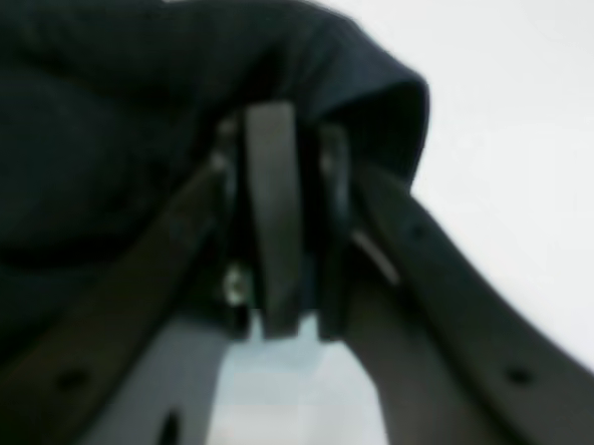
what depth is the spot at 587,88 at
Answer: Roughly 0.21 metres.
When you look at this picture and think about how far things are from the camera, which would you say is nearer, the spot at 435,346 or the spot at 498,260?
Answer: The spot at 435,346.
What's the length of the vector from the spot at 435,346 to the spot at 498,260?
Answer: Roughly 0.13 metres.
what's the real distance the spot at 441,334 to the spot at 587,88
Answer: Roughly 0.18 metres.
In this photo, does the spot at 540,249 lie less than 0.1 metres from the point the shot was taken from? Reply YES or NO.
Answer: NO.
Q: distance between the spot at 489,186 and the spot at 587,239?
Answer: Roughly 0.04 metres.
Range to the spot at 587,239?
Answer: Roughly 0.19 metres.
